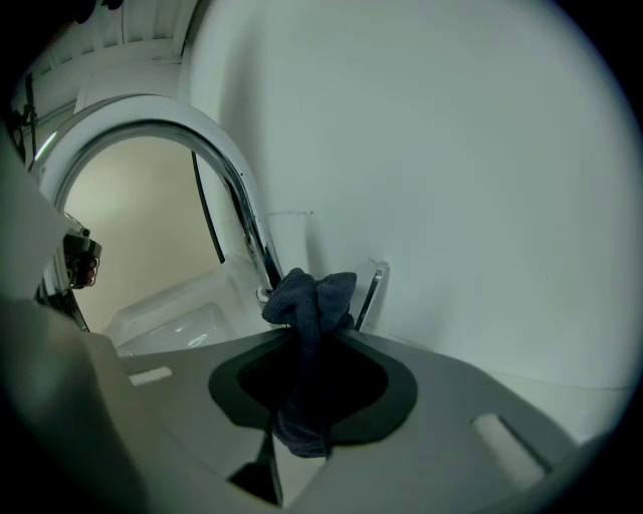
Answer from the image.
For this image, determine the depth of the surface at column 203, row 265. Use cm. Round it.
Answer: 70 cm.
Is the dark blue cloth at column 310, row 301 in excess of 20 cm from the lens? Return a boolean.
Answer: False
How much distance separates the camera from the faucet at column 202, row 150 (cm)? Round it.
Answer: 7 cm.
